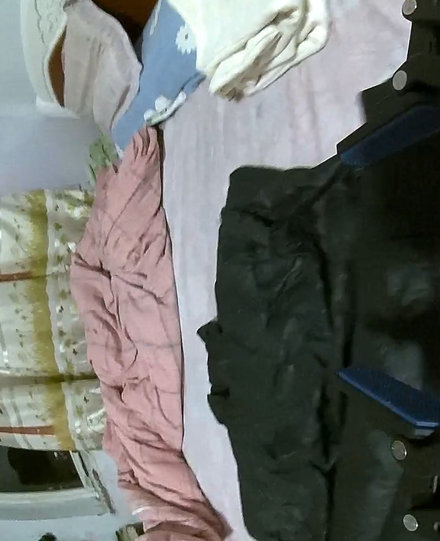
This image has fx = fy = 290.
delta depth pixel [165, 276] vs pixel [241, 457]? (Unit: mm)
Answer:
251mm
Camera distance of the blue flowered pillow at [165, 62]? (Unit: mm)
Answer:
488mm
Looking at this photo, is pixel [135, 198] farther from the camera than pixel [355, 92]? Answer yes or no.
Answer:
Yes
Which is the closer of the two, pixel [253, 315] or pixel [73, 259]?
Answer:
Pixel [253, 315]
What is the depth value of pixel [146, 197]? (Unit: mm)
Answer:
622mm
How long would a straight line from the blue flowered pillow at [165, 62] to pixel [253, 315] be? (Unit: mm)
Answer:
545mm
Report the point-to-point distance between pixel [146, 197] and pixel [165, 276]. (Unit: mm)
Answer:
183mm
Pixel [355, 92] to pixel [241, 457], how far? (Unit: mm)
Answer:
463mm
